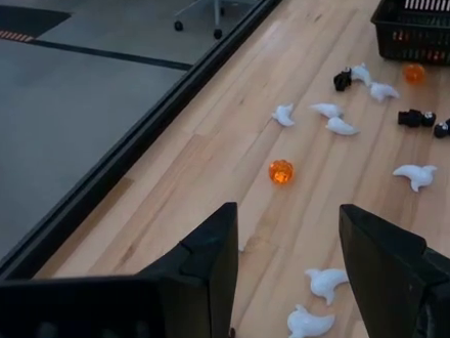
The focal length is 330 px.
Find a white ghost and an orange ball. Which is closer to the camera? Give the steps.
White ghost: at (308, 325), depth ~ 21.9 cm
Orange ball: at (281, 169), depth ~ 30.3 cm
Compare the depths: 21.9 < 30.3
Answer: white ghost
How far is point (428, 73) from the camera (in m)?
0.382
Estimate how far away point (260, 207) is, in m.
0.290
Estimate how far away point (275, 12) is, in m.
0.540
